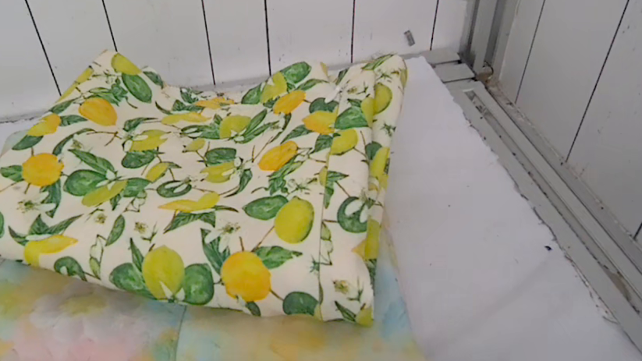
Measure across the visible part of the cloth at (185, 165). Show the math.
True size: about 21.2 cm
Endpoints: (15, 142), (384, 193)
Size in pixels = sqrt((384 - 15)^2 + (193 - 142)^2) = 373 px
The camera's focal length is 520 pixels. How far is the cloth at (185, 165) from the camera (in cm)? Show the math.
Distance from the camera = focal length * true size / size in pixels = 520 * 21.2 / 373 = 29.6 cm
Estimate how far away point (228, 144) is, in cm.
32.6
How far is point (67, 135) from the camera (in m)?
0.31
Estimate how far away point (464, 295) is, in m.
0.29
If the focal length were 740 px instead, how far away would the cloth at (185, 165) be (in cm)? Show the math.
Distance from the camera = focal length * true size / size in pixels = 740 * 21.2 / 373 = 42.1 cm
